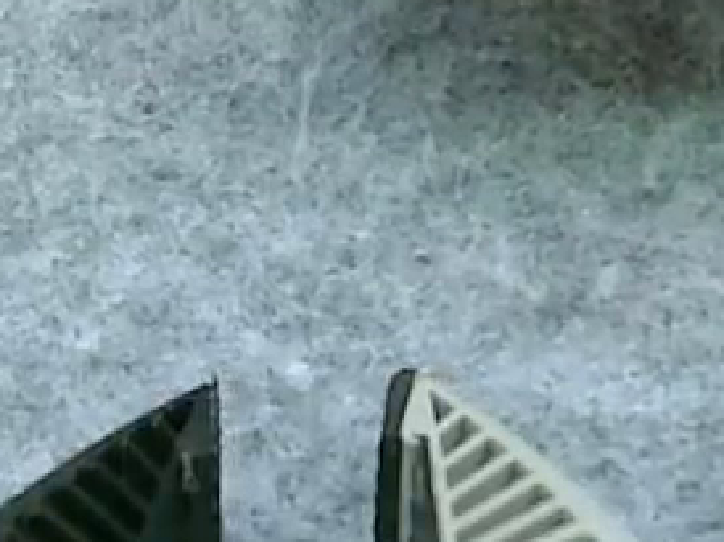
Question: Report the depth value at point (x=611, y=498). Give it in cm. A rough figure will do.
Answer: 13 cm

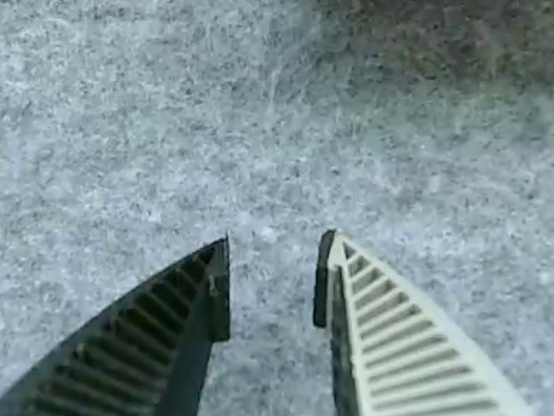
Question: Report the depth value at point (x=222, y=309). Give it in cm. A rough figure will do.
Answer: 12 cm

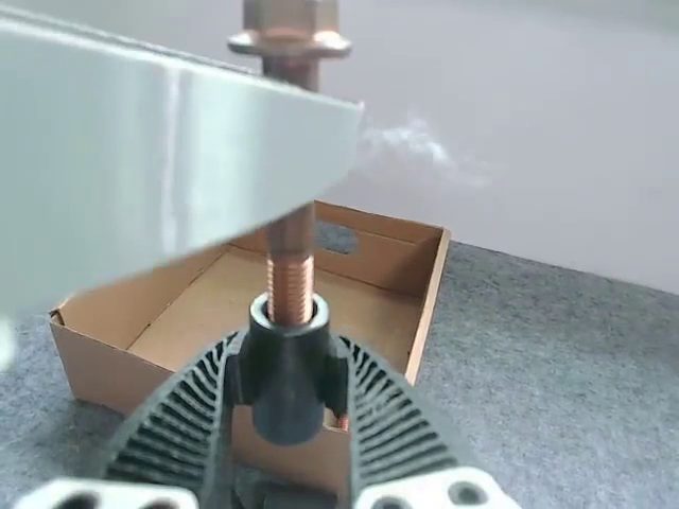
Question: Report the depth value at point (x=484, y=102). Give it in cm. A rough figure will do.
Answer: 39 cm

